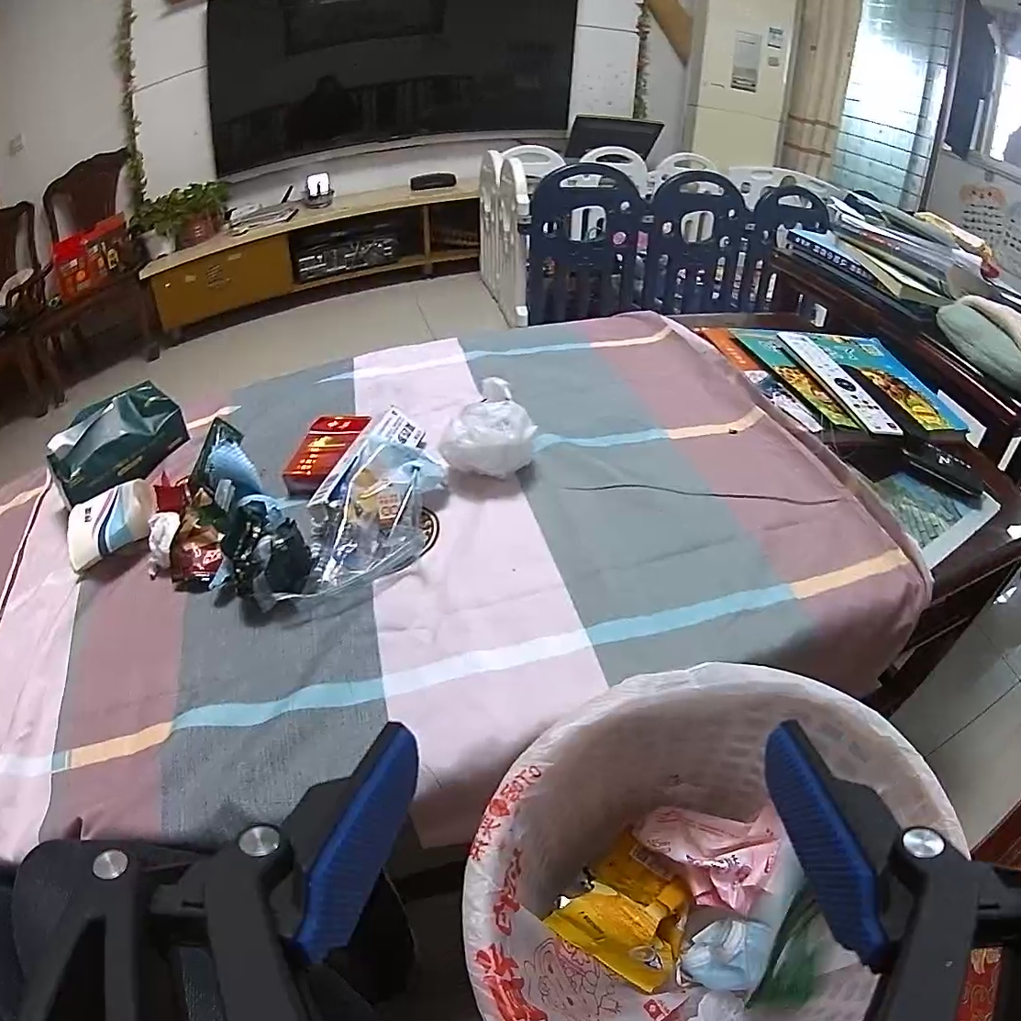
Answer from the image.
As a diptych made by cutting this image in two, which panel shows the part of the pink printed bag at (708, 852), left or right?
1: left
2: right
=> 2
For the green packet at (117, 440) to be deleted by the crop, which half of the frame should be trimmed off, left or right?
1: left
2: right
=> 1
